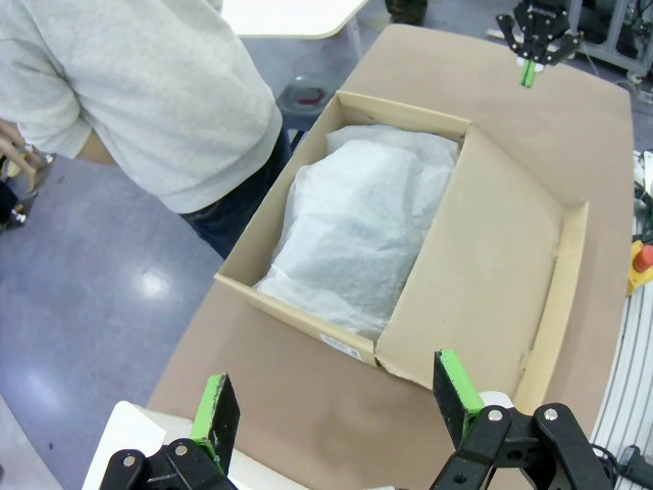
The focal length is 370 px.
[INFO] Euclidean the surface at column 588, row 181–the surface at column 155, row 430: 72.2 centimetres
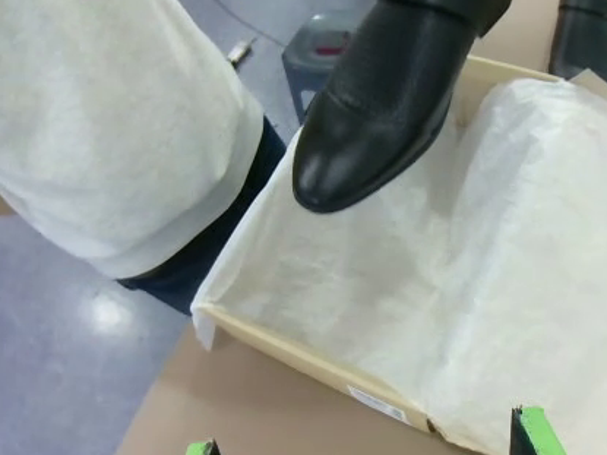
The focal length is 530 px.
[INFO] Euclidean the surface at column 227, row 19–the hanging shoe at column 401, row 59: 225.4 centimetres
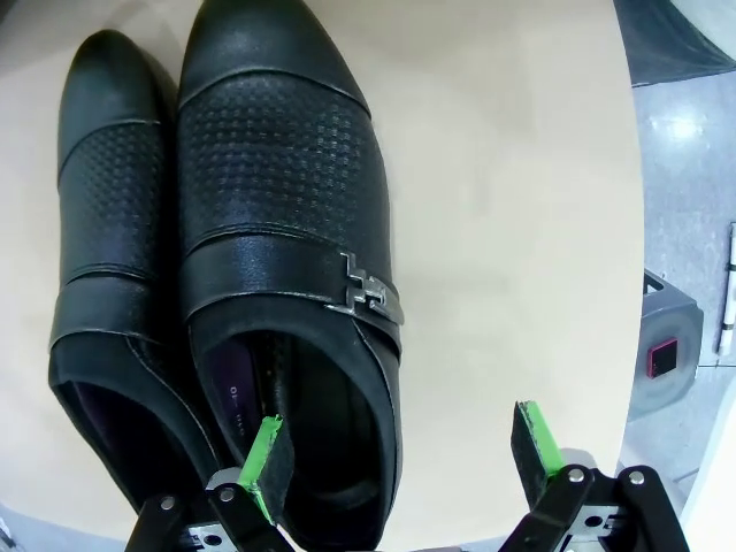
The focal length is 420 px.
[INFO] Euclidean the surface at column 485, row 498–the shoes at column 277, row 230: 23.3 centimetres
